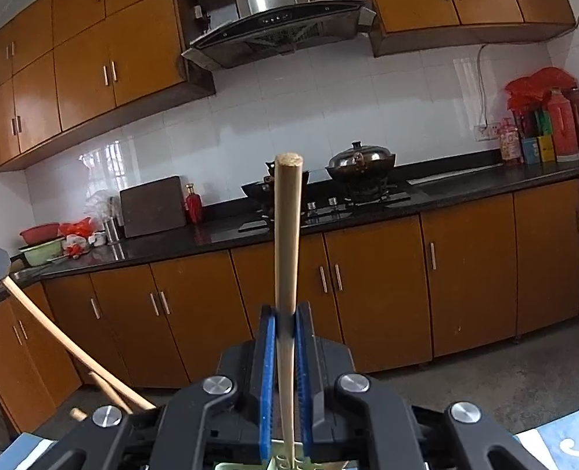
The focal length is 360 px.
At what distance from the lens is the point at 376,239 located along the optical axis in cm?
130.7

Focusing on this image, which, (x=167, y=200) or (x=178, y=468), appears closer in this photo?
(x=178, y=468)

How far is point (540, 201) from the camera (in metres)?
1.177

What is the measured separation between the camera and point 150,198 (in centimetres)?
191.8

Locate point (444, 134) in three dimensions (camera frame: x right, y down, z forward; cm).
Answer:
(80.7, -51.5, 169.2)

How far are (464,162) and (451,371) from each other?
3.428 feet

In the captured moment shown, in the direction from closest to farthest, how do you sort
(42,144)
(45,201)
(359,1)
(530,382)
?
(530,382)
(359,1)
(42,144)
(45,201)

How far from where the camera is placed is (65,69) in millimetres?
1509

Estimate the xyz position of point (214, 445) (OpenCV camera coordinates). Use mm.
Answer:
(-16, 45, 66)

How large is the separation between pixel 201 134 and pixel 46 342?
4.662 feet

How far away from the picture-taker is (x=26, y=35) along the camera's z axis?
149.0cm

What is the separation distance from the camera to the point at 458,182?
144.0 cm

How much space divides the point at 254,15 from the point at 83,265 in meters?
1.389

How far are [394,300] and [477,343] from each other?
457 mm

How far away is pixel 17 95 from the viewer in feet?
5.185

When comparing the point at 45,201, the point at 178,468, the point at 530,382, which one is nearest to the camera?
the point at 178,468

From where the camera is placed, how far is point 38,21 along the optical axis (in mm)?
1462

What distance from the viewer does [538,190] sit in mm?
1171

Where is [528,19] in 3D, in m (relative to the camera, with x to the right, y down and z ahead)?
(1.135, -1.004, 1.178)

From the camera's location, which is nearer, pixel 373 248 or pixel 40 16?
pixel 373 248

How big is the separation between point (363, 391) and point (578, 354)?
1.649m

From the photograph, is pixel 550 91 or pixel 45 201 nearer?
pixel 550 91

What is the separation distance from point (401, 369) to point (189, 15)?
1993 millimetres
